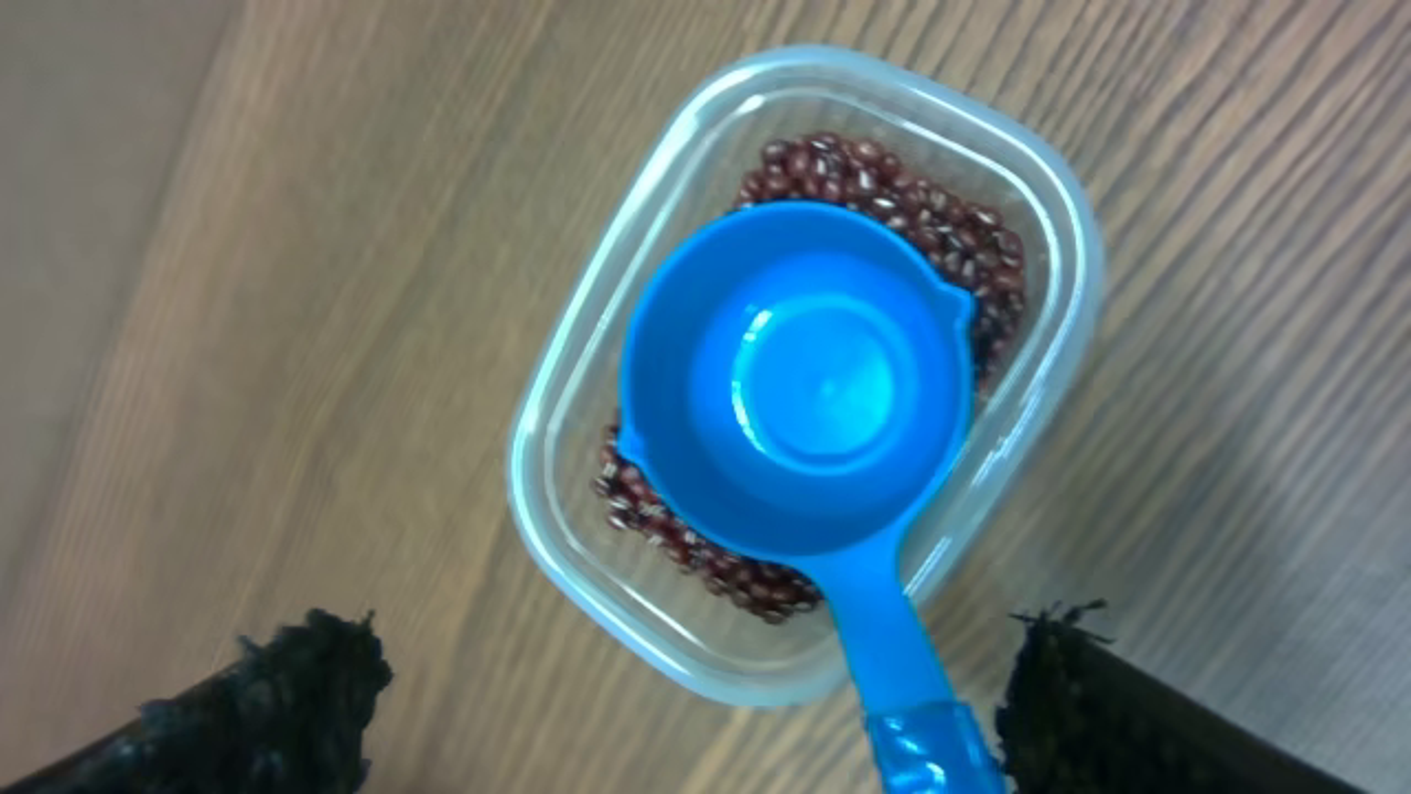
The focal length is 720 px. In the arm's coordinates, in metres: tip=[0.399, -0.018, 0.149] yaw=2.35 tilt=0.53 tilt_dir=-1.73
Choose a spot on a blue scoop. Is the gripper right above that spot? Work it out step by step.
Blue scoop: at (803, 409)
Going straight down, the gripper lands at: (810, 539)
Offset right in the picture ≈ -0.009 m
Offset up in the picture ≈ 0.030 m
Picture right, in the arm's axes = (cos(yaw), sin(yaw)) = (cos(2.35), sin(2.35)) = (-0.703, 0.711)
Picture up, in the arm's axes = (-sin(yaw), cos(yaw)) = (-0.711, -0.703)
Move = offset right × picture right + offset up × picture up = -0.009 × (-0.703, 0.711) + 0.030 × (-0.711, -0.703) = (-0.015, -0.027) m
Target = tip + move = (0.399, -0.018) + (-0.015, -0.027) = (0.384, -0.045) m
Length of the move = √((-0.015)² + (-0.027)²) = 0.031 m
Lined up (within 0.02 m)? 0.031 ≥ 0.02, so no
